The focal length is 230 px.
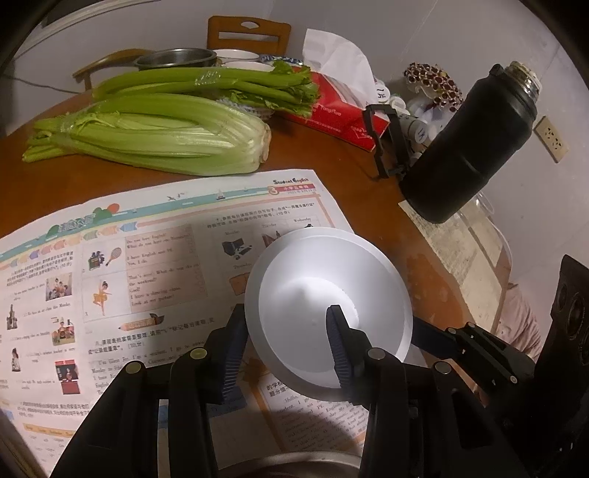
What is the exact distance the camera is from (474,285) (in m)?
0.270

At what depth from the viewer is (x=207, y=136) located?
0.180 metres

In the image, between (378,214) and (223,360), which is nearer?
(223,360)

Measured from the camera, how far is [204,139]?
18.0 centimetres

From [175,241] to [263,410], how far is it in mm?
147

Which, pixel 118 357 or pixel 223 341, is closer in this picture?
pixel 223 341

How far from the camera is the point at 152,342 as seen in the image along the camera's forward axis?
12.7 centimetres

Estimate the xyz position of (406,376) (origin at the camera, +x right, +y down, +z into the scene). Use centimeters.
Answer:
(4.4, 4.8, 6.9)

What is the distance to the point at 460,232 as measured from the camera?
32.6 centimetres

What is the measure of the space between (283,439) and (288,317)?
0.093 m

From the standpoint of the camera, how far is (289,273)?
0.155 m

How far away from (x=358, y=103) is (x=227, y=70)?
0.190 meters

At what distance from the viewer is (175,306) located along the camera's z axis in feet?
0.478

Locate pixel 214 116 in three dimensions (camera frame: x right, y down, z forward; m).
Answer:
(-0.070, -0.124, 0.174)

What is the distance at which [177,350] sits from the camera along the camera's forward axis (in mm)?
131

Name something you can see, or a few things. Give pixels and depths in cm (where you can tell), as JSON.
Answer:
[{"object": "printed newspaper sheet", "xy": [155, 265], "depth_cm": 15.5}, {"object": "white bowl", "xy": [328, 302]}, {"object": "steel basin", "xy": [177, 59]}, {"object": "red tissue box", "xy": [331, 110], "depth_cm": 28.4}, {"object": "black flask", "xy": [468, 147], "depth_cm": 19.7}]

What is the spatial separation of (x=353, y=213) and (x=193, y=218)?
17.2 centimetres

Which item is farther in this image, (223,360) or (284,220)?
(284,220)
